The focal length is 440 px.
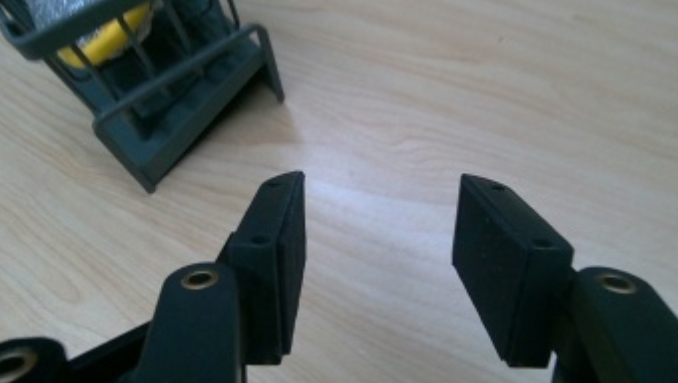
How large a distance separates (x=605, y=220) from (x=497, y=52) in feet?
0.390

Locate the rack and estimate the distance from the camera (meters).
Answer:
(172,74), 0.194 meters

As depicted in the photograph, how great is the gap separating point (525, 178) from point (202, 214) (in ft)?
0.556

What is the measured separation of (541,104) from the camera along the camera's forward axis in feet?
0.801

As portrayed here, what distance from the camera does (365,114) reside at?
0.822 feet

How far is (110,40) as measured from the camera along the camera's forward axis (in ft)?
0.614

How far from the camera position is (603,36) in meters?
0.264

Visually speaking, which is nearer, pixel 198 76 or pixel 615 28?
pixel 198 76

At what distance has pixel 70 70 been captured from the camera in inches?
8.41

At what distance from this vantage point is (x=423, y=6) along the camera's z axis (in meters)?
0.290

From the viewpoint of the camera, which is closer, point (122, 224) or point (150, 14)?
point (150, 14)

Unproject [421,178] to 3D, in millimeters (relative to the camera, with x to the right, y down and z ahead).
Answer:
(44, -7, 228)

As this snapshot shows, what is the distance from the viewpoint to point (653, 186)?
215 mm

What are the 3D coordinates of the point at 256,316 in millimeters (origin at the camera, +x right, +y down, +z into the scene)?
(-15, 22, 77)

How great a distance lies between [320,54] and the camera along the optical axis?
27.7cm

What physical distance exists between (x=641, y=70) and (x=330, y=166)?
0.628 ft

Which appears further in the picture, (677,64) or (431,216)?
(677,64)

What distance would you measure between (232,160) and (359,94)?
0.084m
